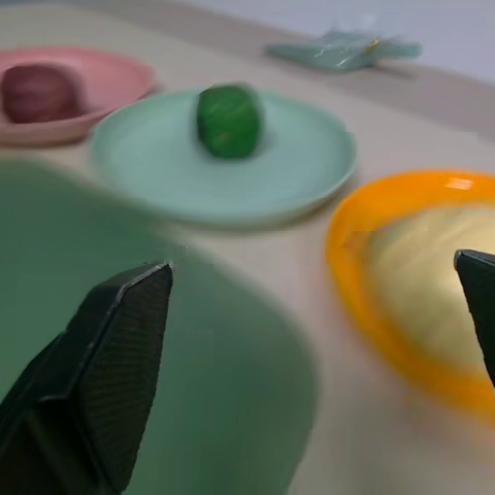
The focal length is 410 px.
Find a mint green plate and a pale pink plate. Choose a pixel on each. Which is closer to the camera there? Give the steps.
Mint green plate: pixel (147, 154), depth ≈ 31.1 cm
Pale pink plate: pixel (116, 81), depth ≈ 39.8 cm
Depths: 31.1 < 39.8
Closer to the camera: mint green plate
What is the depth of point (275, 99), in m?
0.355
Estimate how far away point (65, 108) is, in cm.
30.8
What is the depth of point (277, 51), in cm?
52.1
